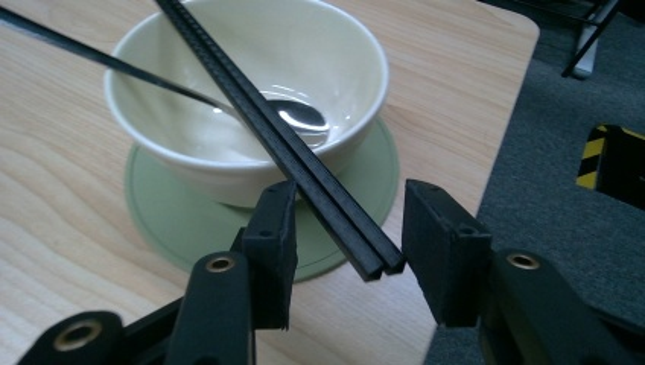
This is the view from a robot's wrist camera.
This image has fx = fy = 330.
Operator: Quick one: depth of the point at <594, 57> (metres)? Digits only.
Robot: 1.366
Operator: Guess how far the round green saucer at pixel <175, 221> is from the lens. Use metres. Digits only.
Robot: 0.176
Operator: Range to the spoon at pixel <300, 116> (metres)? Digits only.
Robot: 0.181
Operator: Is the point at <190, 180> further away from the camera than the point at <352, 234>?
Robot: Yes.
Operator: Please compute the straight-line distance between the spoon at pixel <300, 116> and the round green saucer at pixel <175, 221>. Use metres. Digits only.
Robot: 0.087
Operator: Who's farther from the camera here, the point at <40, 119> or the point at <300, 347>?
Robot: point at <40, 119>
